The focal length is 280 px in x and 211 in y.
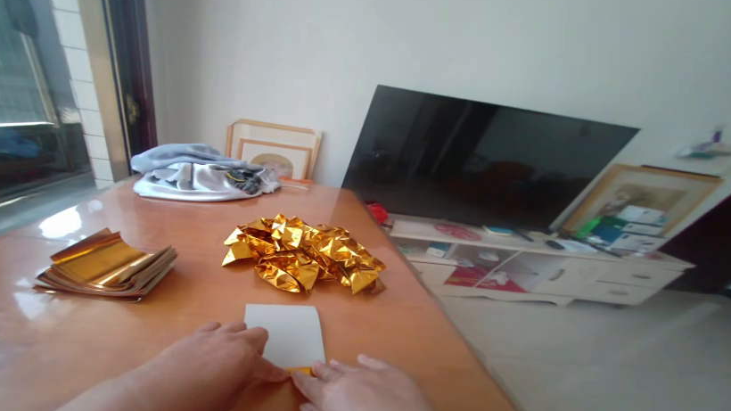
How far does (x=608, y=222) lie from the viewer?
215.8 centimetres

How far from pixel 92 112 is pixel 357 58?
3.900 feet

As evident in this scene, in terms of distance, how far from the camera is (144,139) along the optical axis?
1.145 meters

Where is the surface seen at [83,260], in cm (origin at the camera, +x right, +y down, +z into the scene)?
(-41.2, 10.1, 32.4)

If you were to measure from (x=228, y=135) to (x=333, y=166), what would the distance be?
600 millimetres

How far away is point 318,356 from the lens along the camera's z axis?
31.3 centimetres

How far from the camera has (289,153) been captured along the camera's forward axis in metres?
1.553

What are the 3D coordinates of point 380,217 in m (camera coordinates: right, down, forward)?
(0.064, 0.085, 1.486)

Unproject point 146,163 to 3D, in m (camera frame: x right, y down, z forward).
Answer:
(-0.700, -0.189, 0.814)

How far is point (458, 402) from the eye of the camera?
30.8cm

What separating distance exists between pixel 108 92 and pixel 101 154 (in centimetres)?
38.7

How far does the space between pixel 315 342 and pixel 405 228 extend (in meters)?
1.288

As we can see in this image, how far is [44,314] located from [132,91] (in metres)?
1.226

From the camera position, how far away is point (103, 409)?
12.4 cm

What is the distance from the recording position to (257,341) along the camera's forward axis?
0.248 meters

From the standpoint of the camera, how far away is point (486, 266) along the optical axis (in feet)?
6.790

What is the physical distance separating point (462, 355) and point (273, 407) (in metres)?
0.259

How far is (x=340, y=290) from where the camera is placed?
1.573 feet
